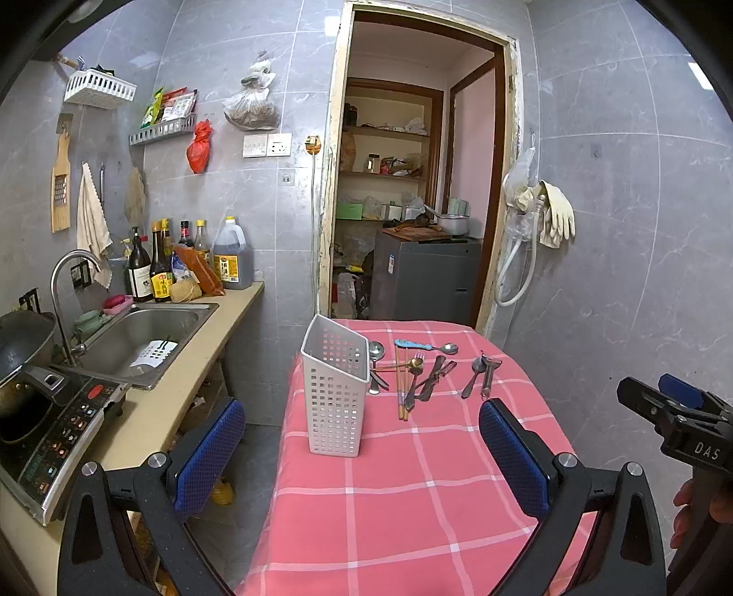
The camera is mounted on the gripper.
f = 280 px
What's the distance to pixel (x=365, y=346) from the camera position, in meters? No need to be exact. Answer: ~0.39 meters
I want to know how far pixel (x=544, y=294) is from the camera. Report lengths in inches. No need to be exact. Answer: ~36 inches
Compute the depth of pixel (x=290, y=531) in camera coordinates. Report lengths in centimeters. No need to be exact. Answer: ~24 centimeters
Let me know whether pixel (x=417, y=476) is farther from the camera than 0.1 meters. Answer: yes
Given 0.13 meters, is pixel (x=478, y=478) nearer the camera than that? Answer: no
